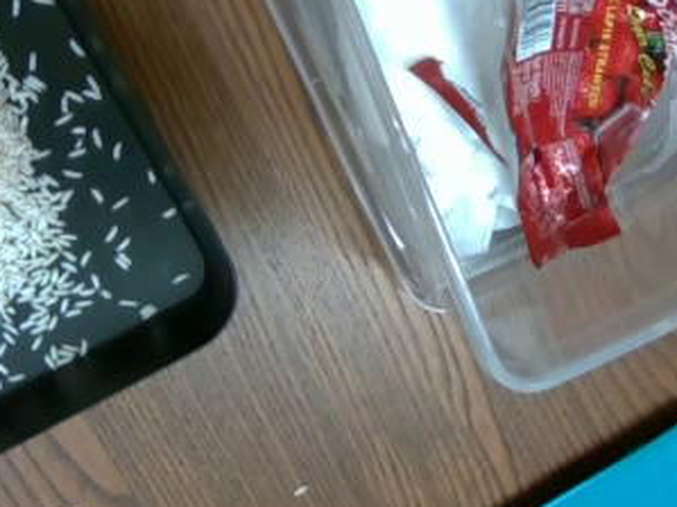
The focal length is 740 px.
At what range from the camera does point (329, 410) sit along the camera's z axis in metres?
0.339

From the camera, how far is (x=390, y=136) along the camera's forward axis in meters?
0.260

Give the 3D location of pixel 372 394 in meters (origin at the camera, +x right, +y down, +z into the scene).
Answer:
(0.017, 0.066, 0.342)

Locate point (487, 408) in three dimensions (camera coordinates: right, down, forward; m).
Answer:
(0.075, 0.077, 0.356)

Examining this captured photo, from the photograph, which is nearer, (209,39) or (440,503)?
(209,39)

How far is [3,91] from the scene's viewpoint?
11.34 inches

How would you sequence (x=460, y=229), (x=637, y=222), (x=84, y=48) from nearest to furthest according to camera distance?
(x=84, y=48)
(x=460, y=229)
(x=637, y=222)

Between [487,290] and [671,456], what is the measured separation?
164 mm

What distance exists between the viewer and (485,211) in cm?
31.3

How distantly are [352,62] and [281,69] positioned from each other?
0.050 m

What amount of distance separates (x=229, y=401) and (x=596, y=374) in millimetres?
184

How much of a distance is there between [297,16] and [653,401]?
26.5 centimetres

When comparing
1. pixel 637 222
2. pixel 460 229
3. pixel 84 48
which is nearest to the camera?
pixel 84 48

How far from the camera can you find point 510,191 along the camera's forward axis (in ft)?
1.013

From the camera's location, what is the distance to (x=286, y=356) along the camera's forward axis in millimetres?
331

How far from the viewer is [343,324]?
13.12 inches

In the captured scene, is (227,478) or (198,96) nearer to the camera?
(198,96)

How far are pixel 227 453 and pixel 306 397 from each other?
0.042 meters

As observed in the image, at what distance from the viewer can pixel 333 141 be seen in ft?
1.043

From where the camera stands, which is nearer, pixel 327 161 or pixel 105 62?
pixel 105 62

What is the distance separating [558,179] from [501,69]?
1.94 inches

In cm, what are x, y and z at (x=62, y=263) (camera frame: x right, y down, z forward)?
(-10.4, 0.4, 30.3)

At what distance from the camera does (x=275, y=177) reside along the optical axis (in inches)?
12.45
